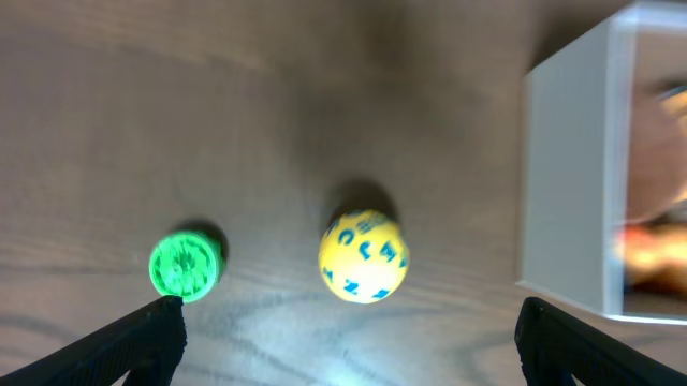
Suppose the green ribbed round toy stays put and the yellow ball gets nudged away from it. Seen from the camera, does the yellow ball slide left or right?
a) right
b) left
a
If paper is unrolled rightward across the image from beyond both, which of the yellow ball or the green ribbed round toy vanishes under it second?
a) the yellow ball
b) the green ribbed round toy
a
